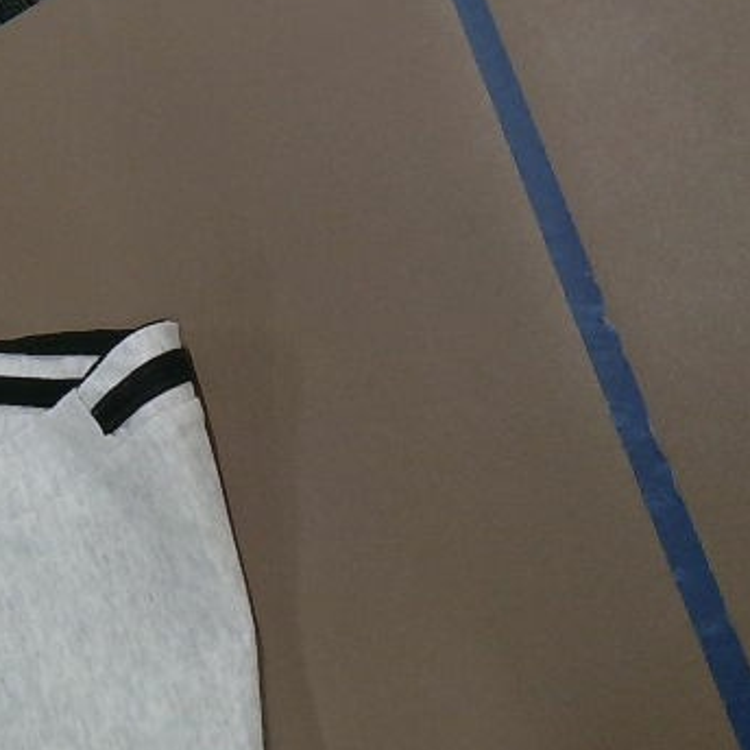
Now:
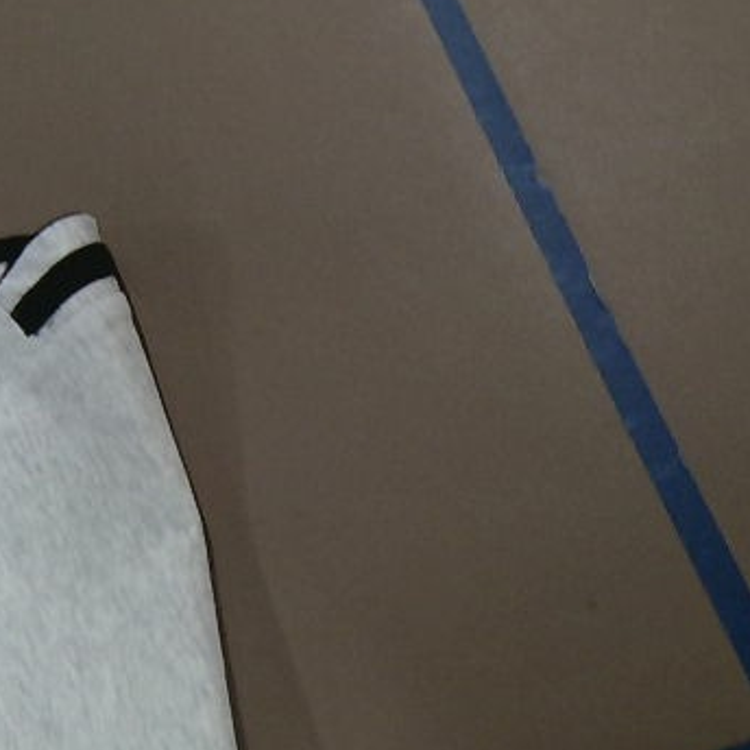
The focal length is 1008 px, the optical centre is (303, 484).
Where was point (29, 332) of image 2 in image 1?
[107, 431]
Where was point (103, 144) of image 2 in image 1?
[190, 250]
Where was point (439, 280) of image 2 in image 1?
[501, 413]
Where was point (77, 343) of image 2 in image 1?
[150, 446]
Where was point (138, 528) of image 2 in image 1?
[193, 628]
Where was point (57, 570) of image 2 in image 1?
[115, 659]
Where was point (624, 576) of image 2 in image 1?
[663, 730]
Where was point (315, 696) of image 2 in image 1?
out of view
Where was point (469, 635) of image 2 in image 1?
out of view
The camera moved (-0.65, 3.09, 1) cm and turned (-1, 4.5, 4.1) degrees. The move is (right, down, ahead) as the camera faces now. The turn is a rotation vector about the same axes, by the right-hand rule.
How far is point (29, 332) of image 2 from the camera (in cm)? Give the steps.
Match in image 1: (107, 431)
Lens distortion: small
Without the rotation = (107, 431) rotated by (1, -4.5, -4.1) degrees = (19, 429)
Disparity in y = 429 - 332 = 97 px
Pixels from centre = 429 - 484 = -55 px
Depth = (focal length · move down - pixels from centre · move ahead) / disparity = (1008 · 3.09 - (-55) · 1) / 97 = (3114.72 - (-55)) / 97 = 3169.72 / 97 = 32.7 cm
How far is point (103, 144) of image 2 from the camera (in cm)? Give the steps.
Match in image 1: (190, 250)
Lens distortion: small
Without the rotation = (190, 250) rotated by (1, -4.5, -4.1) degrees = (91, 240)
Disparity in y = 240 - 144 = 96 px
Pixels from centre = 240 - 484 = -244 px
Depth = (focal length · move down - pixels from centre · move ahead) / disparity = (1008 · 3.09 - (-244) · 1) / 96 = (3114.72 - (-244)) / 96 = 3358.72 / 96 = 35.0 cm
